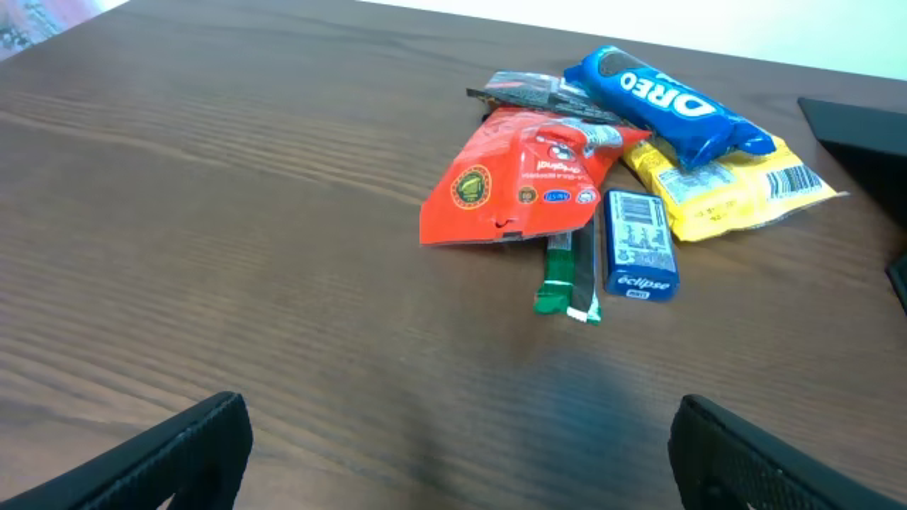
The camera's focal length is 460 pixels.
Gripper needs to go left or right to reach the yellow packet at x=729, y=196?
Right
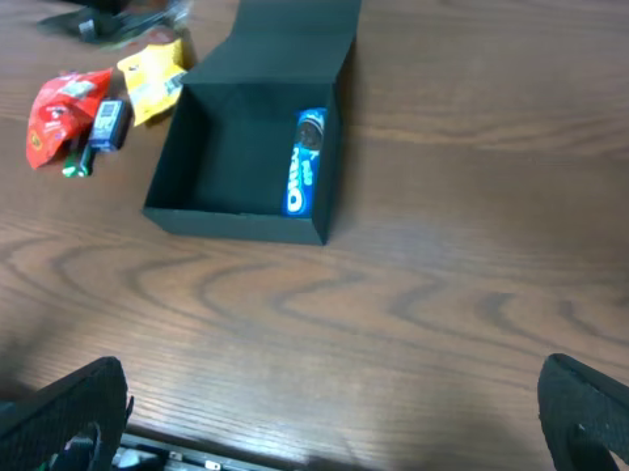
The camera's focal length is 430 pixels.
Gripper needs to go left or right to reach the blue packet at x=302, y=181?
Left
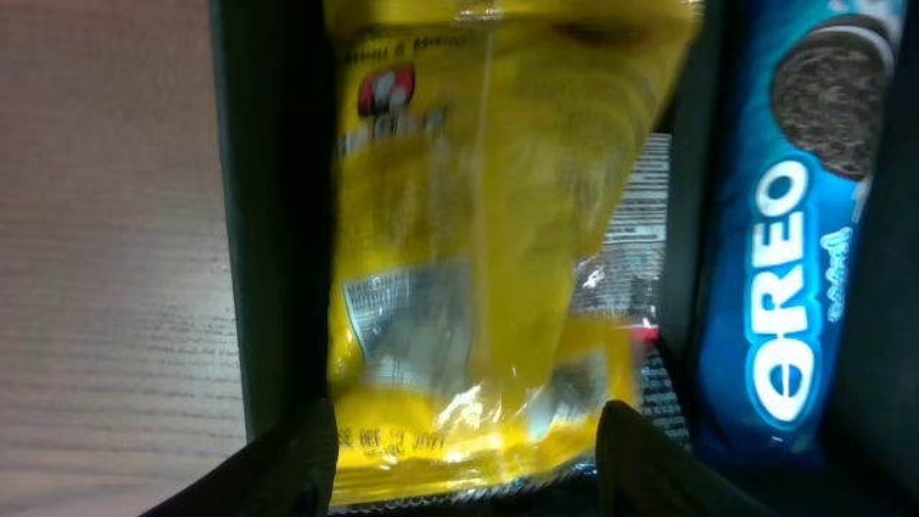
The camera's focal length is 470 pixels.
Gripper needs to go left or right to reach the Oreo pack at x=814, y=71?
Right
